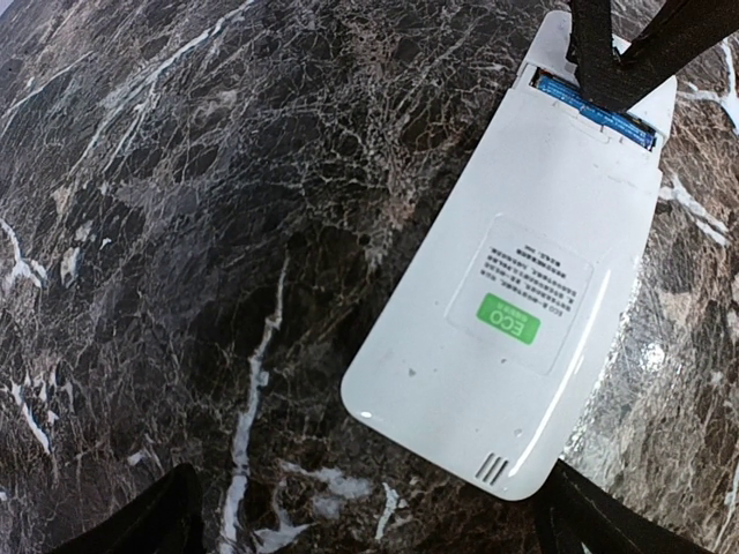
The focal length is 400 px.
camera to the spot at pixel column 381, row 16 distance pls 5.4 inches
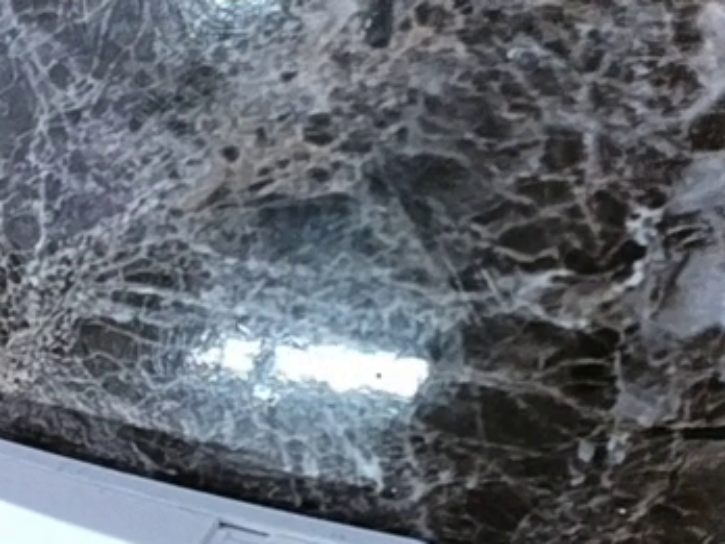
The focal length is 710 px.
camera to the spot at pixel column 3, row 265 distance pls 4.1 inches
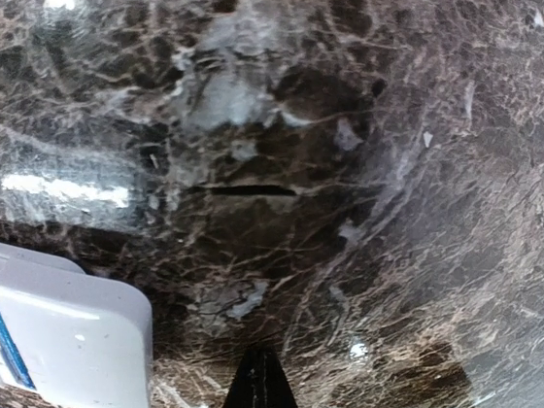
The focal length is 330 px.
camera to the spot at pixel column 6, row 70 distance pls 1.9 inches
